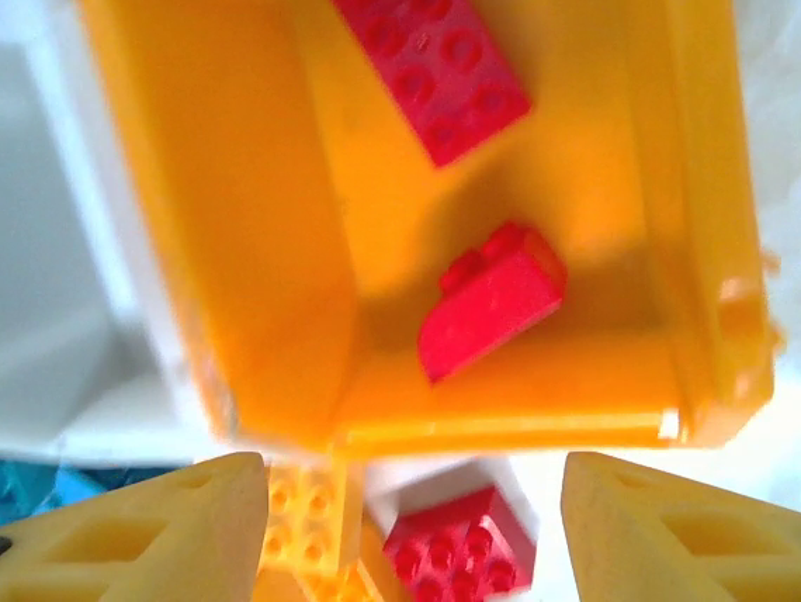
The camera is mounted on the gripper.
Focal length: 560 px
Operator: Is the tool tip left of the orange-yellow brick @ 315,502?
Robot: No.
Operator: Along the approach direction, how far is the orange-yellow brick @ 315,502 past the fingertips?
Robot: 74 mm.
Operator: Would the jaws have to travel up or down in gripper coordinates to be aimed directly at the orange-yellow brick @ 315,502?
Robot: Down.
